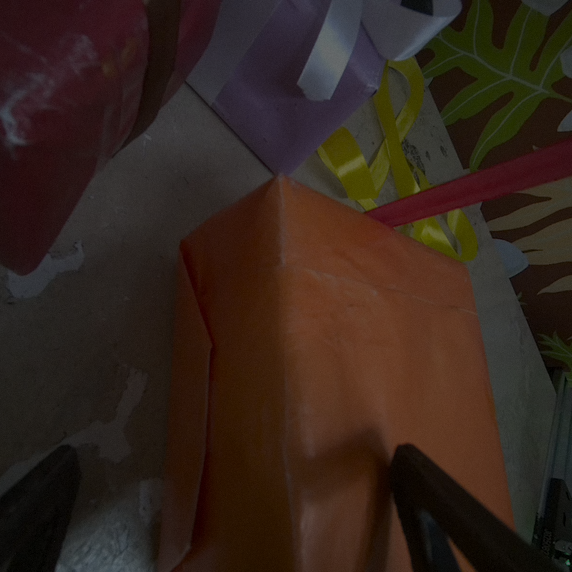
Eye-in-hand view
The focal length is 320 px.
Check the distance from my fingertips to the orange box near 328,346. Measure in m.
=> 0.042m
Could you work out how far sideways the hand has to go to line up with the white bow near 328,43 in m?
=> 0.040m right
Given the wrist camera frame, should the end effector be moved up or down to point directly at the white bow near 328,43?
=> up
